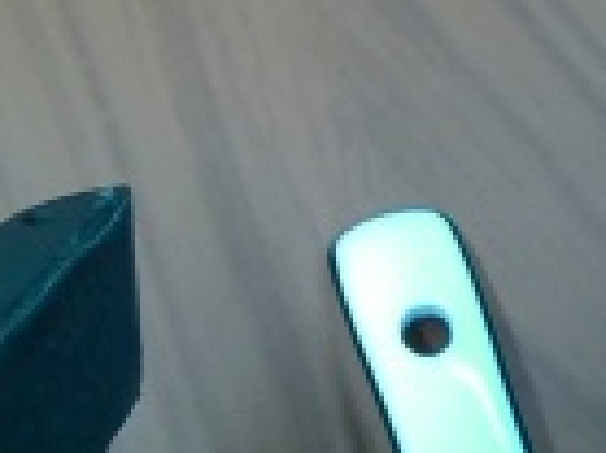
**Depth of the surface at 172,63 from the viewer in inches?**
Roughly 5.7 inches.

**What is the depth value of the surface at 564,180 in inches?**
Roughly 5.2 inches.

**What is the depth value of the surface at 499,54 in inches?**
Roughly 5.6 inches.

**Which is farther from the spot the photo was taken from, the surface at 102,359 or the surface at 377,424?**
The surface at 377,424.

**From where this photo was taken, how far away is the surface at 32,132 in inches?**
Roughly 5.6 inches.

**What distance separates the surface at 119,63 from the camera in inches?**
Roughly 5.8 inches.

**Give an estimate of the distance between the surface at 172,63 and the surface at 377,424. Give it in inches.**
Roughly 2.5 inches.

